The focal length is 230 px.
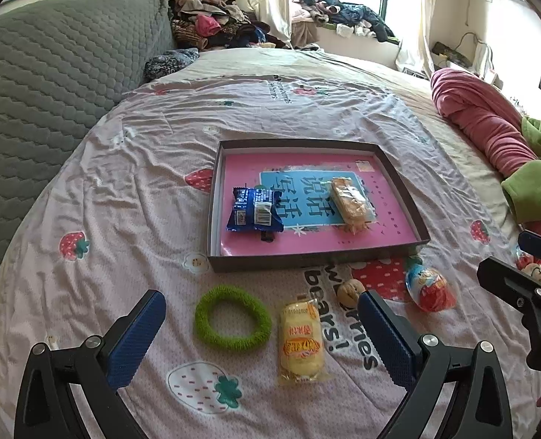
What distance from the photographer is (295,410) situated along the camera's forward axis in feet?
0.542

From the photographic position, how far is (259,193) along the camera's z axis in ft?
1.026

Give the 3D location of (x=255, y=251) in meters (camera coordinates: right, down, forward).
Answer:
(-0.018, 0.040, 0.282)

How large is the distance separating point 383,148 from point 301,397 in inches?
18.84

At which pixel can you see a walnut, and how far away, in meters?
[350,292], 0.235 meters

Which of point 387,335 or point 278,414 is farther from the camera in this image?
point 278,414

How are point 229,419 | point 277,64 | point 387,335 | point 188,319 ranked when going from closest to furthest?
1. point 387,335
2. point 229,419
3. point 188,319
4. point 277,64

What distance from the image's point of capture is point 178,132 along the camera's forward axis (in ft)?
1.455

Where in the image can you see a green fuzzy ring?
(233, 318)

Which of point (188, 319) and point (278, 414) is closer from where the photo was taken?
point (278, 414)

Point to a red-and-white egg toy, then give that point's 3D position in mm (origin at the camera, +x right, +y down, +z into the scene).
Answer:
(429, 287), at (184, 76, 210)

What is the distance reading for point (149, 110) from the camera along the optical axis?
50.8 cm

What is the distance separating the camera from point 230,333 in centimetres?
21.7

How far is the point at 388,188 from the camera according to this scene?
369 mm

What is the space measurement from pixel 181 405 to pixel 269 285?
0.170m

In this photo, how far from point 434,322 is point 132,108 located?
0.810 meters

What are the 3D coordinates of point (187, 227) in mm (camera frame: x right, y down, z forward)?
(-113, 11, 301)

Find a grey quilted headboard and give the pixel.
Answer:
(43, 81)

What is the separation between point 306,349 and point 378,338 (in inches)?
5.20

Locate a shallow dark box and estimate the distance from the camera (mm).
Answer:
(315,259), 258 mm

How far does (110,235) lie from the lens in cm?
27.7

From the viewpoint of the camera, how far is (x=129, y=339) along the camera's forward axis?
66mm

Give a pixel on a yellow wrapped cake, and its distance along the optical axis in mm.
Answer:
(300, 342), 196 mm
